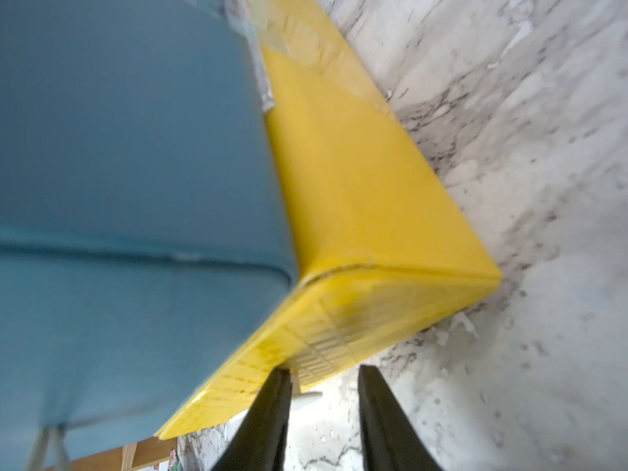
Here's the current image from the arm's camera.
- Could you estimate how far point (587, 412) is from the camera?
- approx. 6.8 centimeters
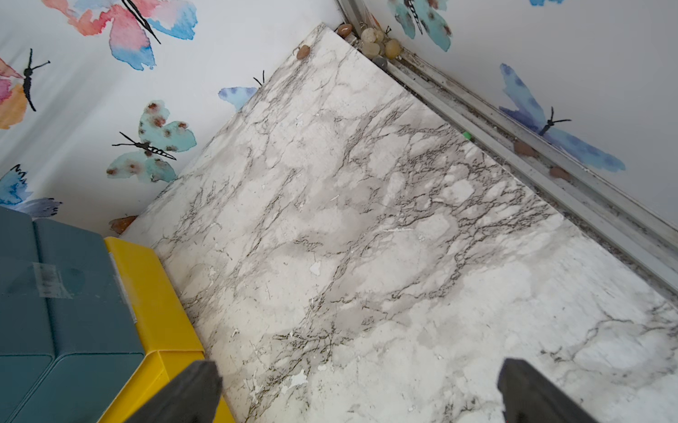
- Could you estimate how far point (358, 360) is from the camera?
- approx. 29.8 centimeters
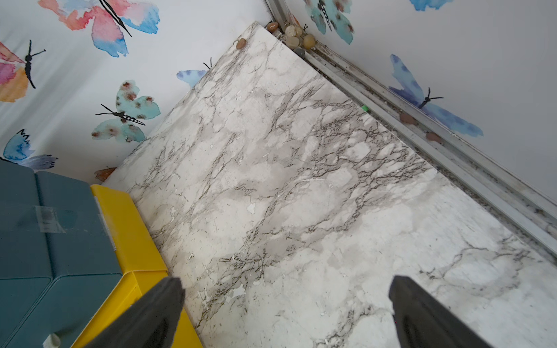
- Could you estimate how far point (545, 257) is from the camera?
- approx. 21.0 centimeters
